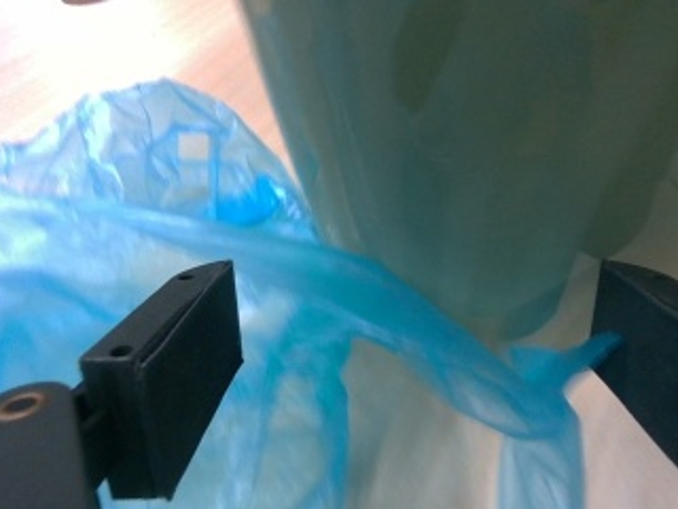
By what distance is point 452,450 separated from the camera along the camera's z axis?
15.2 cm

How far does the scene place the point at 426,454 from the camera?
153 millimetres

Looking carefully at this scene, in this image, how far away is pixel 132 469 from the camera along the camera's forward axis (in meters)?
0.069

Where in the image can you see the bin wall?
(441, 136)

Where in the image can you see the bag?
(431, 340)

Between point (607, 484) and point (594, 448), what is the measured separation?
11mm

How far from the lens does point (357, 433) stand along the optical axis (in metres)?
0.156

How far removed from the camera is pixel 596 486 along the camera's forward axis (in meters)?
0.142

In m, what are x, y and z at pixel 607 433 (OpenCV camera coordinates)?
(0.094, 0.063, 0.152)

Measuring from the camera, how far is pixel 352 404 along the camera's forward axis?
162 mm

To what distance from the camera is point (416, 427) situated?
0.158 meters

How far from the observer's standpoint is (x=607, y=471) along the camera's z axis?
0.474 ft

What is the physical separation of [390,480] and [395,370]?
37mm

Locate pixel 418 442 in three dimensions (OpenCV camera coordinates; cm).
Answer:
(2.7, 6.4, 15.5)
